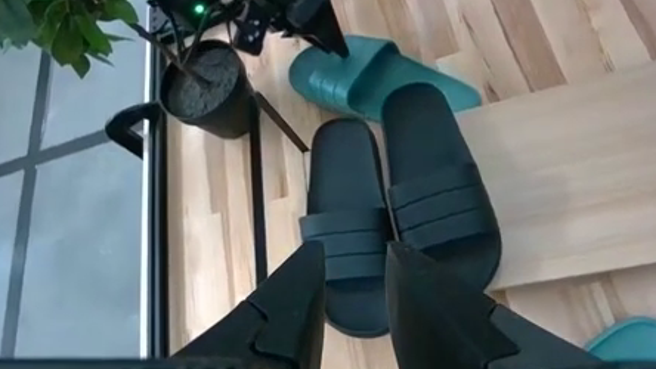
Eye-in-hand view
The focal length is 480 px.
<question>Along the viewing direction, how far away is the spot at pixel <68, 285>?
[A] 1.82 m
[B] 1.17 m</question>
<answer>A</answer>
<question>The spot at pixel <31, 111> is how far from the camera?
[A] 0.28 m
[B] 1.15 m
[C] 2.31 m
[D] 0.57 m</question>
<answer>C</answer>
<question>How far from the camera would you say the spot at pixel <353, 267> is?
[A] 0.46 m
[B] 0.21 m</question>
<answer>A</answer>
<question>Which is closer: the spot at pixel <641, 92>, the spot at pixel <139, 61>?
[A] the spot at pixel <139, 61>
[B] the spot at pixel <641, 92></question>
<answer>B</answer>
